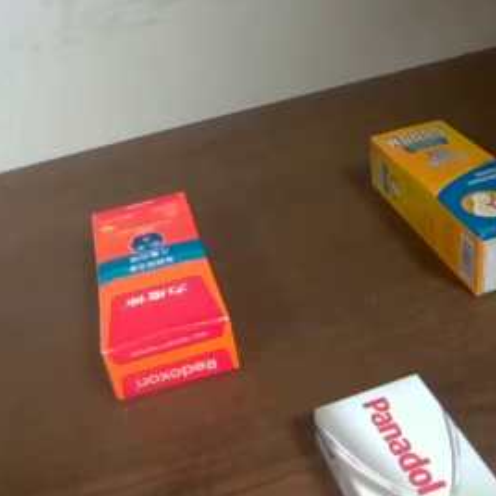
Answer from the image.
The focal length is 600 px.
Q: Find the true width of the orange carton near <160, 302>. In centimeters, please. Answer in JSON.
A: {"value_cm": 6.9}
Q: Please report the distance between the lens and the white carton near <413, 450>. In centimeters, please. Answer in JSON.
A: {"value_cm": 24.3}
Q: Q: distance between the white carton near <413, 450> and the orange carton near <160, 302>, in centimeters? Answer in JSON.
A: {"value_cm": 14.7}
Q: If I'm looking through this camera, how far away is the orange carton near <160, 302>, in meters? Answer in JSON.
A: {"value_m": 0.332}
